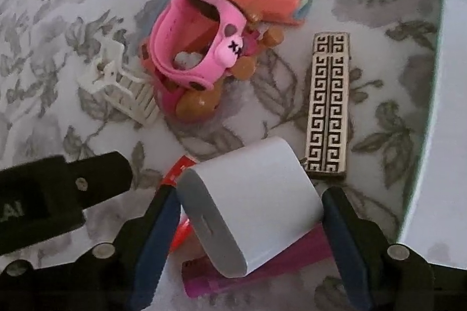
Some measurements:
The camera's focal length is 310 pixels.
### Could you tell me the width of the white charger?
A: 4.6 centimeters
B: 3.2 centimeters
A

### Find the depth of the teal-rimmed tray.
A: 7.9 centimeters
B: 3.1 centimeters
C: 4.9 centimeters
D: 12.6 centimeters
D

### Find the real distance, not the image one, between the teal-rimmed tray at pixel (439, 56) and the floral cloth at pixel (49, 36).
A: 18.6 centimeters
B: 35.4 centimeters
B

